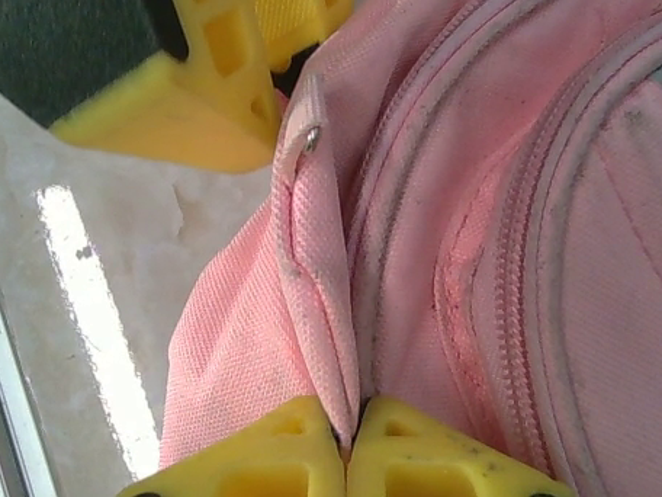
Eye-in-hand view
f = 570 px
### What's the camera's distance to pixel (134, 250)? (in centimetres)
25

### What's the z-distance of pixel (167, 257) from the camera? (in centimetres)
25

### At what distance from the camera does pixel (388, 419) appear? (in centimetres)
8

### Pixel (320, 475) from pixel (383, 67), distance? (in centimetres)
7

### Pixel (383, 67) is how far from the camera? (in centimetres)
11

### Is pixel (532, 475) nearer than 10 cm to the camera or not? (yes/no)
yes

